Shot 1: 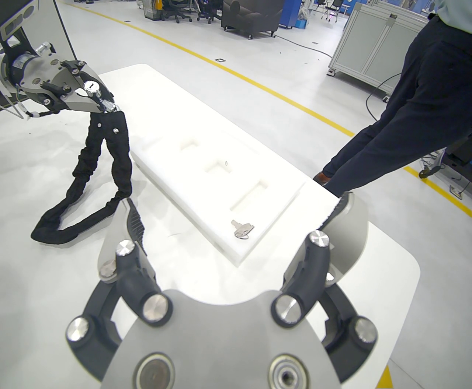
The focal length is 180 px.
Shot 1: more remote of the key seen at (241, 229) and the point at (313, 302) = key seen at (241, 229)
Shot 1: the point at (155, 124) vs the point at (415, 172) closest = point at (155, 124)
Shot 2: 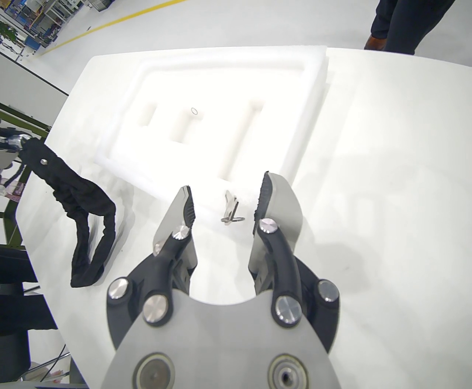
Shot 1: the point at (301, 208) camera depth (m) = 0.342
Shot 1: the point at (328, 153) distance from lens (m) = 1.392
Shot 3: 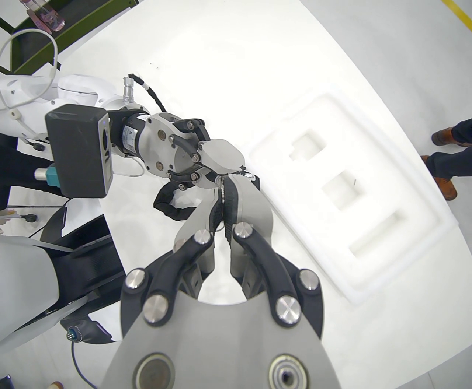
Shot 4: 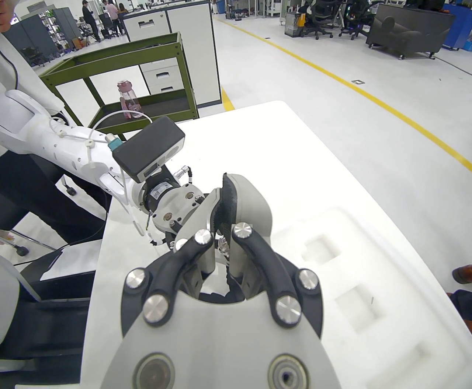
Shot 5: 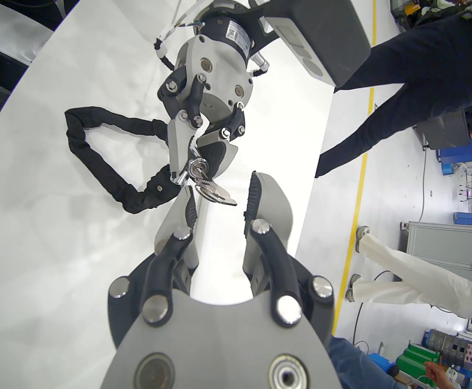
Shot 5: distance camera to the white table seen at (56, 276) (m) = 0.240
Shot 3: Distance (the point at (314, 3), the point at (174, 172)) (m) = 1.514
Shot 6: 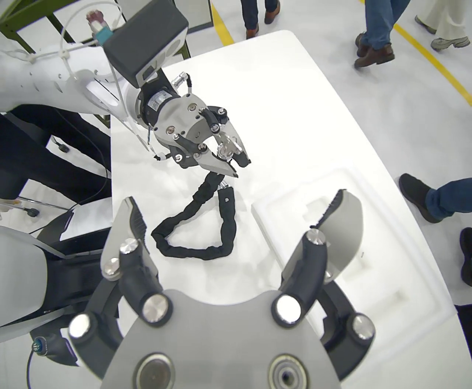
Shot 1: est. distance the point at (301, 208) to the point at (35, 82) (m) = 0.461
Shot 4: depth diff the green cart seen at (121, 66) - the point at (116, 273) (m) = 0.446
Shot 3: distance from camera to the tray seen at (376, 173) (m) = 0.257
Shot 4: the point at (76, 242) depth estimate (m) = 0.692
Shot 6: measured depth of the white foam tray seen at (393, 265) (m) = 0.257
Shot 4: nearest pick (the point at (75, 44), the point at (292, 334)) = point at (292, 334)
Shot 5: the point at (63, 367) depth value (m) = 0.235
